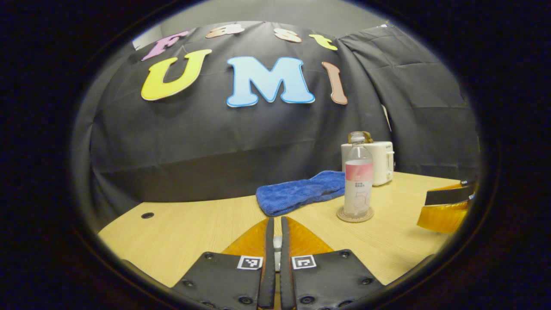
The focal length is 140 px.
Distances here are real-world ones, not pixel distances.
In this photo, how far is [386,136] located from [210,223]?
3.624 feet

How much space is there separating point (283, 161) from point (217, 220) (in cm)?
35.1

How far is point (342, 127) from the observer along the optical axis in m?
0.619

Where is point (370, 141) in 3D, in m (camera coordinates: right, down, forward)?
(0.380, -0.086, 0.448)

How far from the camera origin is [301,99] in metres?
0.547

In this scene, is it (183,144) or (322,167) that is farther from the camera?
(322,167)

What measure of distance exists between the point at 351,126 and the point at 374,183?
38.7cm

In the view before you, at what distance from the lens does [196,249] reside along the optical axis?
18.4cm

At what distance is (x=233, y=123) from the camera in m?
0.487

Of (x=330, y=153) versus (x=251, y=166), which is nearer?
(x=251, y=166)

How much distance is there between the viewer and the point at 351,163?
0.808 ft

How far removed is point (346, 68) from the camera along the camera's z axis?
631mm

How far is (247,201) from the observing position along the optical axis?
46.9 cm

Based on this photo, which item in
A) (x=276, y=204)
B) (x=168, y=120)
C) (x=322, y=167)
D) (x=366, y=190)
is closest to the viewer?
(x=366, y=190)

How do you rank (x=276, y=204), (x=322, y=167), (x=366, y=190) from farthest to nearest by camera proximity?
(x=322, y=167) > (x=276, y=204) > (x=366, y=190)

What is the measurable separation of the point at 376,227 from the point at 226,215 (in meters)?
0.385

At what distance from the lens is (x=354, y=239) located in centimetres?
18.1

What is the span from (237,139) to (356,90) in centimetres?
78.3

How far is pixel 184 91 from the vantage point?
1.368 feet

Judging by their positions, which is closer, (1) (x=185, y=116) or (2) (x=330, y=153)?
(1) (x=185, y=116)

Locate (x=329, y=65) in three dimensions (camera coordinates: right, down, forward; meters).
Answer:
(0.330, -0.653, 0.595)

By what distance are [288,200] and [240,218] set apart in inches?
5.61

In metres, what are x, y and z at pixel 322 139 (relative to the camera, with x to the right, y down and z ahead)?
(0.215, -0.107, 0.589)
